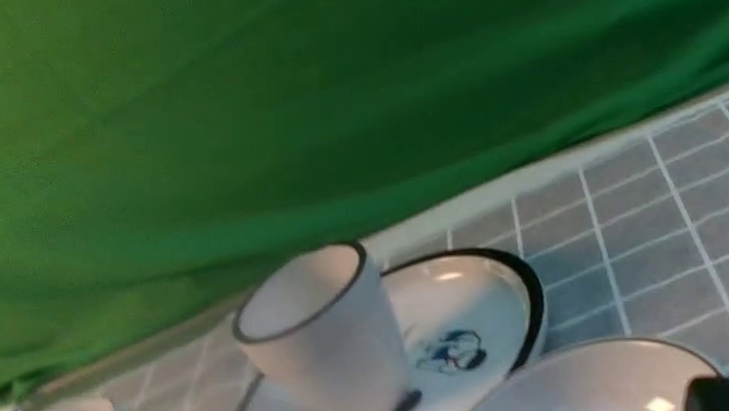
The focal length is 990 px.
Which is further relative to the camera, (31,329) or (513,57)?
(31,329)

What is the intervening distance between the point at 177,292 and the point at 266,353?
12.23 inches

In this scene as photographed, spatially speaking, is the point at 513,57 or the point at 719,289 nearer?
the point at 719,289

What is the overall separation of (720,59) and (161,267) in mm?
431

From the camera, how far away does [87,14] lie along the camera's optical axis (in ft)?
2.249

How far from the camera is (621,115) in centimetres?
65.9

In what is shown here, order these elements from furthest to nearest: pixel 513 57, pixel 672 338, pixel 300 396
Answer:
pixel 513 57 > pixel 300 396 > pixel 672 338

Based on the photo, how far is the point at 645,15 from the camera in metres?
0.626

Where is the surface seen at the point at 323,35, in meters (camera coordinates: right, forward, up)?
(-0.028, 0.673, 0.115)

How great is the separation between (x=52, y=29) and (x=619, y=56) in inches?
15.07

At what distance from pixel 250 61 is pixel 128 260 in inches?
7.32

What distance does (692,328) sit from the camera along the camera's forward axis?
0.450 metres

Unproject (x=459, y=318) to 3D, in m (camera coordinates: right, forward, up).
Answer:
(0.053, 0.553, -0.064)

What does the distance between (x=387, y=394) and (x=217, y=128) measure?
0.290 metres

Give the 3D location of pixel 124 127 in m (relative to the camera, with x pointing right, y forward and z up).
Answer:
(-0.169, 0.723, 0.056)

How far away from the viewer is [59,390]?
0.825 meters

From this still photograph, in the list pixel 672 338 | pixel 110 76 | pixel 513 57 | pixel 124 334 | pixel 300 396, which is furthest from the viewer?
pixel 124 334

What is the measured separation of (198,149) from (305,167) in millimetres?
77

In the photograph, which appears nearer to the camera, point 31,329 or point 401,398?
point 401,398

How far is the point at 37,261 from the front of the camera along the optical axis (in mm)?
771

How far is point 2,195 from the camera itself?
0.755 meters

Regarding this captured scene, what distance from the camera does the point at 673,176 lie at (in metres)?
0.573

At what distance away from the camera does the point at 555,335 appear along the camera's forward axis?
508 millimetres
